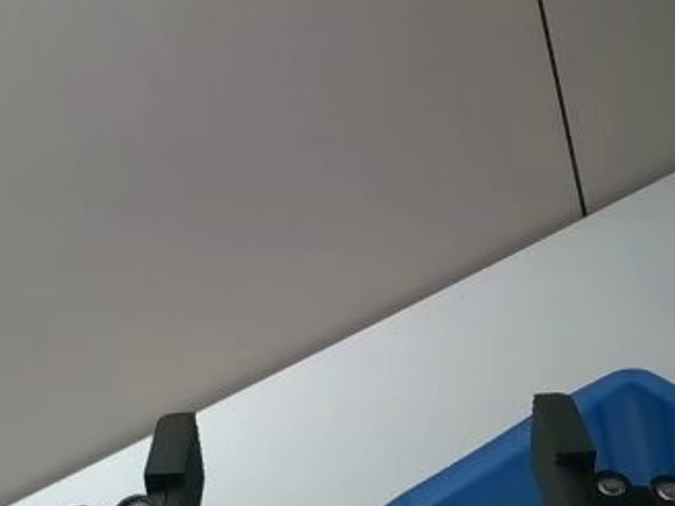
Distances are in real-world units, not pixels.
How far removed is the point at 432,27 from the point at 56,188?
0.29m

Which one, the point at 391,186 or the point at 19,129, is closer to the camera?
the point at 19,129

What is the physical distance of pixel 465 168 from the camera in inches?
24.97

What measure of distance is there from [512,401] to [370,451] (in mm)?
89

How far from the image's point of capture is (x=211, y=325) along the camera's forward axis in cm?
58.4

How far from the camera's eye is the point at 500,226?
0.66 metres

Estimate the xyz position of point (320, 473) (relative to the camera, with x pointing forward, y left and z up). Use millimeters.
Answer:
(492, 10, -127)

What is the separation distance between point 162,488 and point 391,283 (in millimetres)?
472

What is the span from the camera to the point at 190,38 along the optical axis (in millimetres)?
519

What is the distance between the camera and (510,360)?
0.54 metres

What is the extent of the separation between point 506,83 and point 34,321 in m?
0.39

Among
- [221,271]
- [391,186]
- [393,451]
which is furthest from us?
[391,186]

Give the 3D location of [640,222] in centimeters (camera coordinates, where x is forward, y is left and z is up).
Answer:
(64.5, -23.9, 2.5)

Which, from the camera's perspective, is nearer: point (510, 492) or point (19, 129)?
point (510, 492)

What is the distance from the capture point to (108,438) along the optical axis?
22.65 inches

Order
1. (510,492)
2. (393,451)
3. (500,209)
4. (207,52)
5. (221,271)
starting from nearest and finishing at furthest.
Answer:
(510,492), (393,451), (207,52), (221,271), (500,209)

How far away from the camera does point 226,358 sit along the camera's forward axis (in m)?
0.60

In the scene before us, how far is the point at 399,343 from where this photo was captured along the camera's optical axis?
59.2 cm

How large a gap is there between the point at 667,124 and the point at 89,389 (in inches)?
20.38

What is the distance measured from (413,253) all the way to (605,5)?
10.00 inches

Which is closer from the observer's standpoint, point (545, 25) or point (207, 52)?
point (207, 52)

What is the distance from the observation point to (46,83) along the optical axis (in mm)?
491

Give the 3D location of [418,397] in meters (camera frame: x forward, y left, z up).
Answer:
(0.529, -0.051, -0.090)
